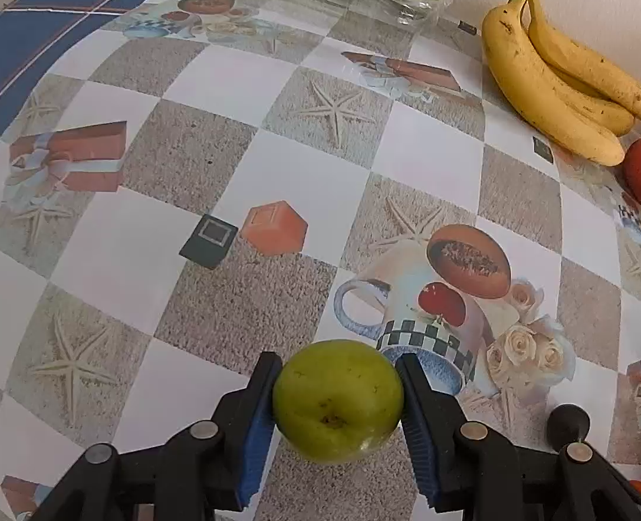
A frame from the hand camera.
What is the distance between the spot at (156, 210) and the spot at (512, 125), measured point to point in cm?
25.1
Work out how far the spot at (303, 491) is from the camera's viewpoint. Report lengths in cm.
12.9
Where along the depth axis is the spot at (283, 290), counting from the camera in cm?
16.3
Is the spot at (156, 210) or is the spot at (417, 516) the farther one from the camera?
spot at (156, 210)
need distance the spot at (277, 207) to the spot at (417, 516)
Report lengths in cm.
16.3
